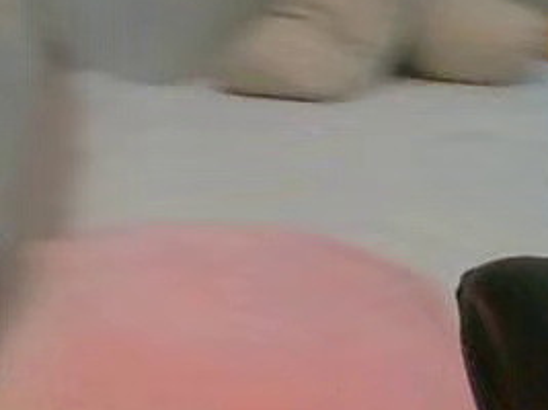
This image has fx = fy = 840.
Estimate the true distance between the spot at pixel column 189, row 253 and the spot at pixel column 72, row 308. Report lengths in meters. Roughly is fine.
0.08m
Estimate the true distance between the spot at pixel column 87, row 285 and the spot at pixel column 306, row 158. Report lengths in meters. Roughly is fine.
0.59m
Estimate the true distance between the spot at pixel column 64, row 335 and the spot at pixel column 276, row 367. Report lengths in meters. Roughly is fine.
0.08m
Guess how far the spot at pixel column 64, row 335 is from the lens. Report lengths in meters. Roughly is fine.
0.32m
